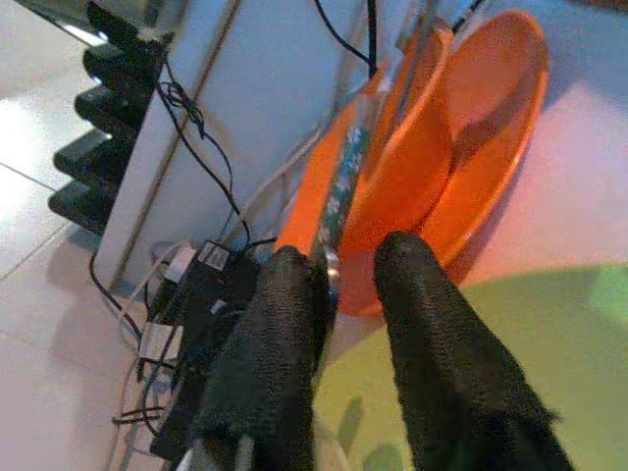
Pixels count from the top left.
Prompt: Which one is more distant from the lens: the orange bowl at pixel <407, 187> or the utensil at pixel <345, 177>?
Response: the orange bowl

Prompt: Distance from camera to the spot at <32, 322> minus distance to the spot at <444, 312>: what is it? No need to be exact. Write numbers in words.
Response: nineteen inches

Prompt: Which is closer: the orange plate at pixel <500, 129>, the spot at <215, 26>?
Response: the orange plate at pixel <500, 129>

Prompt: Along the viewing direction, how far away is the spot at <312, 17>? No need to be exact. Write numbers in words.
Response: fourteen inches

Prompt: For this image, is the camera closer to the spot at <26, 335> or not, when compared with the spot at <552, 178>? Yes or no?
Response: no

